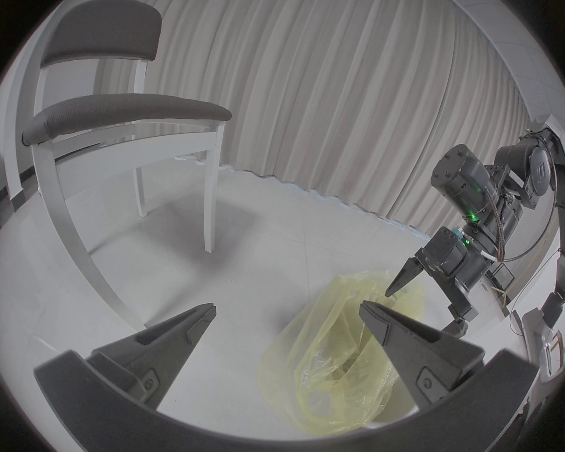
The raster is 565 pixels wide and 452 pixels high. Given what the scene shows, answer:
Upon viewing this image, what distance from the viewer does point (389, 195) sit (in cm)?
118.6

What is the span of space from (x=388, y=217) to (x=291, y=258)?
116.2 cm

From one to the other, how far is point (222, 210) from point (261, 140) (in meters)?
0.668

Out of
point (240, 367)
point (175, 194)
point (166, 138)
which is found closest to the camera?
point (166, 138)

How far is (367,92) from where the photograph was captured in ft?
2.639

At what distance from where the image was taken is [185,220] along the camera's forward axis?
59.8 cm

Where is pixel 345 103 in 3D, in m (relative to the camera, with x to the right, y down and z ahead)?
(0.453, -0.885, 0.926)

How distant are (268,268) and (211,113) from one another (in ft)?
1.539

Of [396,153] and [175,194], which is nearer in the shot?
[175,194]

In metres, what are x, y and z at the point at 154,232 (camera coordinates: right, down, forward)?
(-0.472, 0.024, 0.489)

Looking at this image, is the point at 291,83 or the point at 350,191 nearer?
the point at 291,83

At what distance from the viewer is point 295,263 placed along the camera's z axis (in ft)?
1.960

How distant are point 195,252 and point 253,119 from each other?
3.258ft

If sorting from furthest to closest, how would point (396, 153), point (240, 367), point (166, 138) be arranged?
point (396, 153), point (240, 367), point (166, 138)

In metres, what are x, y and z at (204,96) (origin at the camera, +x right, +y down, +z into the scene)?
(-0.567, -0.938, 0.878)

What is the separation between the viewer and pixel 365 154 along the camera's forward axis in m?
1.090

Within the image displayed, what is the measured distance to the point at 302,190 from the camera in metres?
1.273

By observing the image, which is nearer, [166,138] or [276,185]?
[166,138]

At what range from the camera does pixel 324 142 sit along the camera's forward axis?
1043 millimetres

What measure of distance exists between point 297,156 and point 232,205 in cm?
66.0

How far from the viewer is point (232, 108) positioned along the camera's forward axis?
37.68 inches

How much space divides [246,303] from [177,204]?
22.14 inches

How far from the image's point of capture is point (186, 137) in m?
0.232
